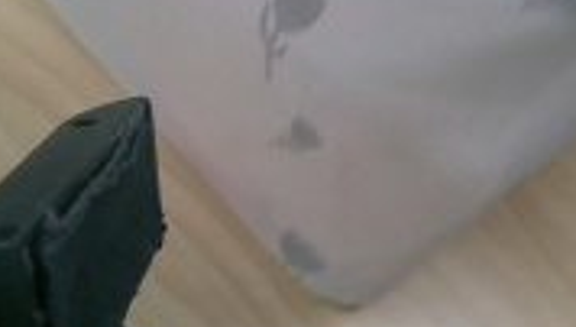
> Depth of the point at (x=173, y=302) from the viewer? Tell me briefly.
From the lens, the point at (x=173, y=302) is about 0.251 metres away.
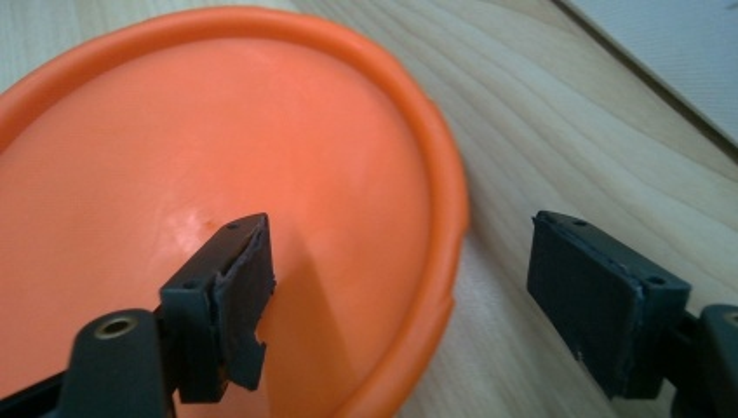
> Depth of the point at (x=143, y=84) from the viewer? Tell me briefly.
From the lens, the point at (x=143, y=84) is about 0.139 metres away.
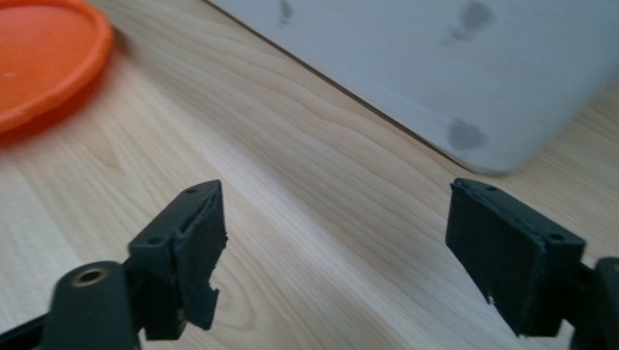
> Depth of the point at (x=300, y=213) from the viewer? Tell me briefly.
From the lens, the point at (x=300, y=213) is about 0.162 metres away.
